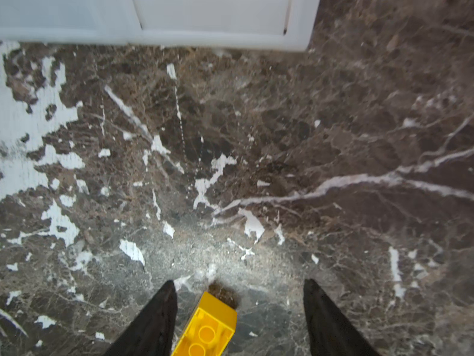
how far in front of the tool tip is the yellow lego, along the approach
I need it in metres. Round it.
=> 0.03
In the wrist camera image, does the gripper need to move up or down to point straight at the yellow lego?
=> down
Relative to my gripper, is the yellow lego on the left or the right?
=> left
